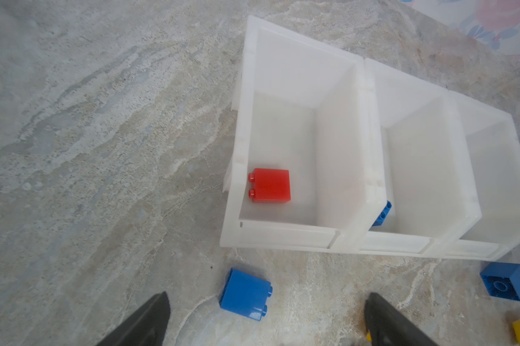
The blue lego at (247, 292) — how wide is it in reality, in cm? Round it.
4

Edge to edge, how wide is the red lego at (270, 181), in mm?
40

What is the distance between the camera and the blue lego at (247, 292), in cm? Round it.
18

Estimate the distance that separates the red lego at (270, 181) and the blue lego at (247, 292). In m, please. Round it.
0.10

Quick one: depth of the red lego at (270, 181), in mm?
210

